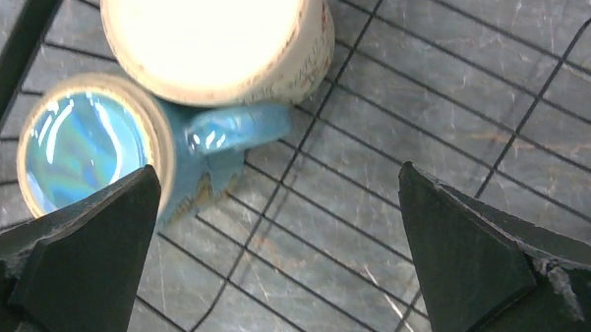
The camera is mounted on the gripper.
Packing a shelf left to right in the order shown in the photo, does the blue patterned mug located at x=102, y=131 go in before or after the taller cream mug located at x=218, y=23?
before

Taking image rows numbered from the bottom, is the row of the blue patterned mug located at x=102, y=131 minus the row of the taller cream mug located at x=218, y=23 positive or negative?
negative

In an unaltered print of this photo, which half, right or left, should you tell a friend to check for the blue patterned mug located at x=102, y=131?
left

